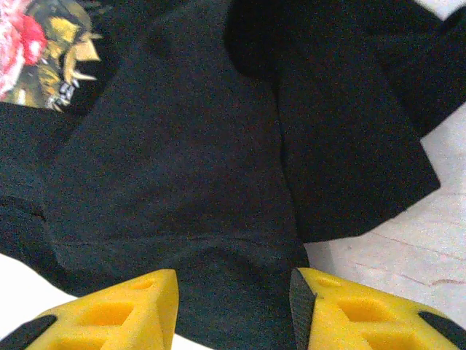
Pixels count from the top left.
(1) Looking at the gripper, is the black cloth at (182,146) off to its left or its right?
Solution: left
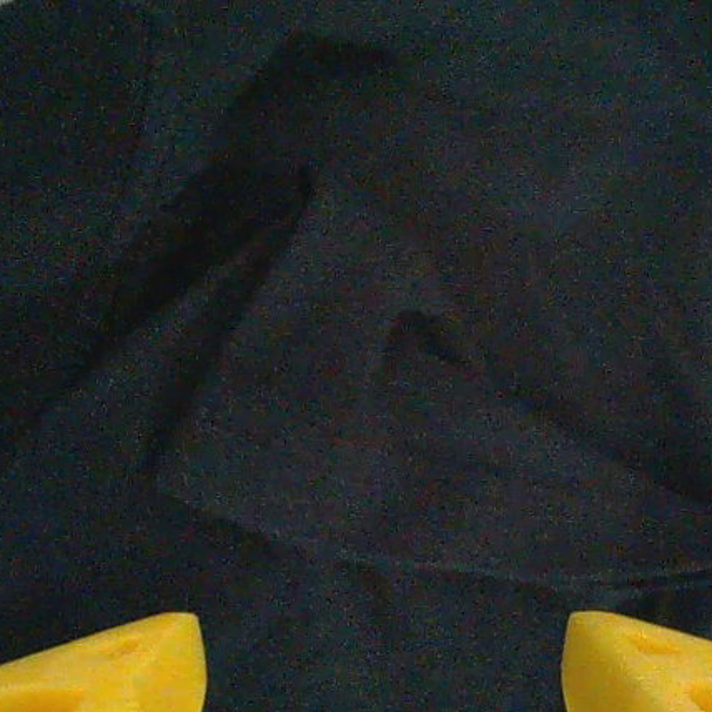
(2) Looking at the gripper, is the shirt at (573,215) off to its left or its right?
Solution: right
